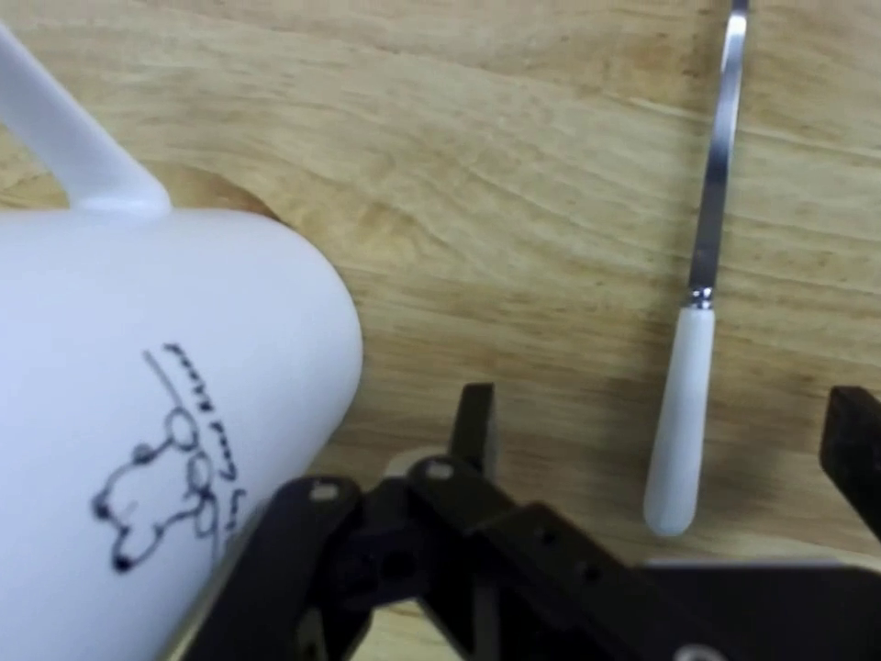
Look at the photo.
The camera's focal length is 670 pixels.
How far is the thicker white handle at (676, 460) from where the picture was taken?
0.17 meters
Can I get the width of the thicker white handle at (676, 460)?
0.01 meters
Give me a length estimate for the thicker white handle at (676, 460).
0.06 meters
